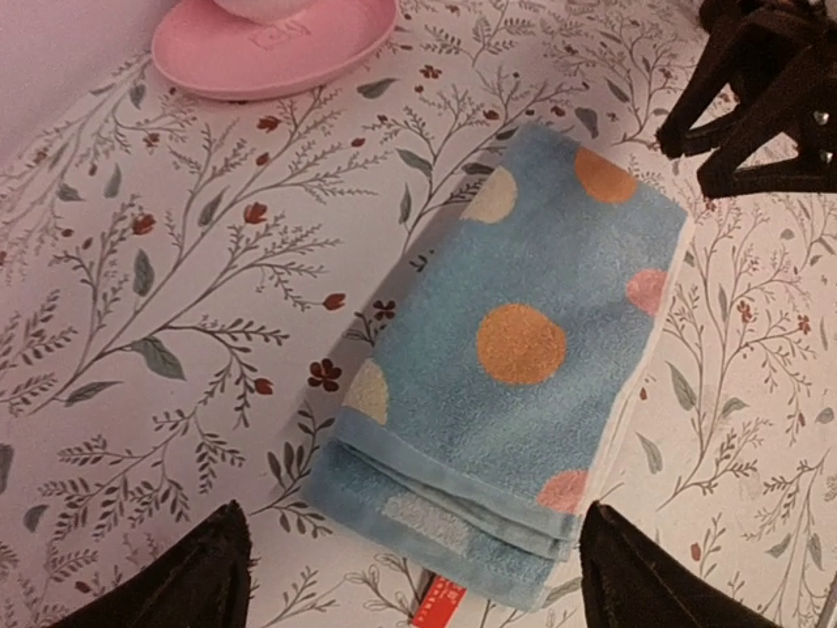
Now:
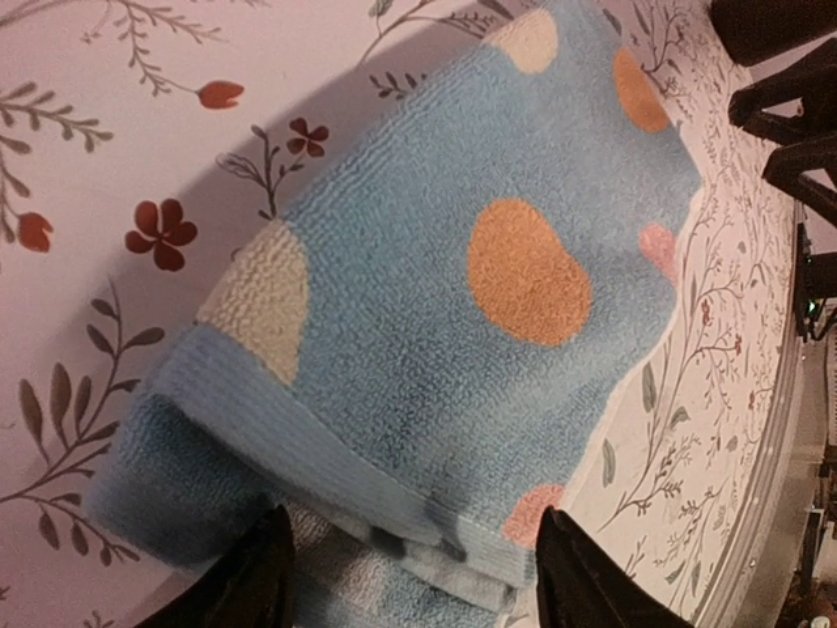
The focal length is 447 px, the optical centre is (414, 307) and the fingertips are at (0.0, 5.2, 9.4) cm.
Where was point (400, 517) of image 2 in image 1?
[460, 491]
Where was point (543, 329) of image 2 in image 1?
[529, 374]
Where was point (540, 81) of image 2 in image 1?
[510, 220]
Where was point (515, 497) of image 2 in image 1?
[543, 478]
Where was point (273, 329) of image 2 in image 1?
[373, 403]
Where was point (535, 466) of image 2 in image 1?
[556, 458]
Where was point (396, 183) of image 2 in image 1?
[421, 325]
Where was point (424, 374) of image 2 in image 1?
[456, 412]
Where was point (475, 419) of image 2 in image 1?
[494, 432]
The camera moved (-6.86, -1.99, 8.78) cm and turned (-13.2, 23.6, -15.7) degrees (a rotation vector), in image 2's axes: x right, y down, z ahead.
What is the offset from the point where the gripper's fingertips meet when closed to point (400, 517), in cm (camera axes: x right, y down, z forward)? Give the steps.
Same point in image 1: (460, 491)
Lens distortion: significant, but it mostly cancels in the depth
With the camera's turn undone = (460, 491) rotated by (13.2, -23.6, 15.7) degrees = (237, 367)
Disparity in x = 237 - 400 = -163 px
Pixels from centre = 237 - 414 = -177 px
Depth = (focal length × move right - pixels from centre × move ahead) / disparity = (447 × (-6.86) - (-177) × 8.78) / (-163) = (-3066.42 - (-1554.06)) / (-163) = -1512.36 / (-163) = 9.3 cm
Right of the camera ≈ -0.3 cm
Down from the camera ≈ 4.7 cm
Offset = (right, down, depth) - fingertips = (-0.3, 4.7, 9.3) - (0.0, 5.2, 9.4) = (-0.3, -0.5, -0.1) cm
Would the fingertips close on that exact spot? yes
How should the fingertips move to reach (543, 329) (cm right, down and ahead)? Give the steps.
Same point in image 1: (529, 374)
Lens distortion: small
With the camera's turn undone = (529, 374) rotated by (13.2, -23.6, 15.7) degrees = (335, 273)
Disparity in x = 335 - 543 = -208 px
Pixels from centre = 335 - 414 = -79 px
Depth = (focal length × move right - pixels from centre × move ahead) / disparity = (447 × (-6.86) - (-79) × 8.78) / (-208) = (-3066.42 - (-693.62)) / (-208) = -2372.8 / (-208) = 11.4 cm
Right of the camera = (x - centre x) × depth / focal length = (543 - 414) × 11.4 / 447 = 3.3 cm
Down from the camera = (y - centre y) × depth / focal length = (329 - 307) × 11.4 / 447 = 0.6 cm
Offset = (right, down, depth) - fingertips = (3.3, 0.6, 11.4) - (0.0, 5.2, 9.4) = (3.3, -4.6, 2.0) cm
Would the fingertips close on that exact spot? no
